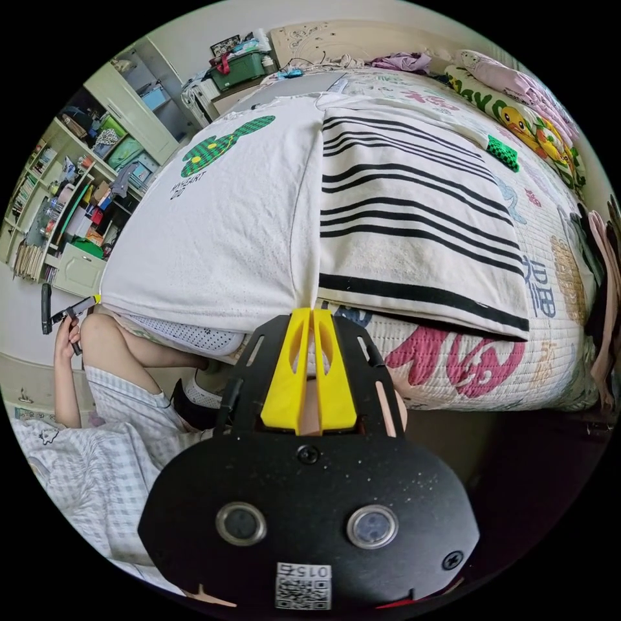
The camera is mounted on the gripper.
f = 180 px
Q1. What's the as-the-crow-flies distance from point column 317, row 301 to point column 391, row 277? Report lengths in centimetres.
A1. Roughly 8.6 cm.

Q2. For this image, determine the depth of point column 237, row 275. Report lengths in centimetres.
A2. I'd say 21.8 cm.

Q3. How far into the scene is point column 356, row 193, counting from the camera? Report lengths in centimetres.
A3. It's roughly 19.9 cm from the lens.

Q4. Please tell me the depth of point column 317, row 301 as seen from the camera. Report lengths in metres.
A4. Roughly 0.208 m from the viewpoint.

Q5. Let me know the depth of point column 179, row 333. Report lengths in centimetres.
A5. 25.7 cm or so.

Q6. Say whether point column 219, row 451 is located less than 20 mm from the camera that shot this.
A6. no

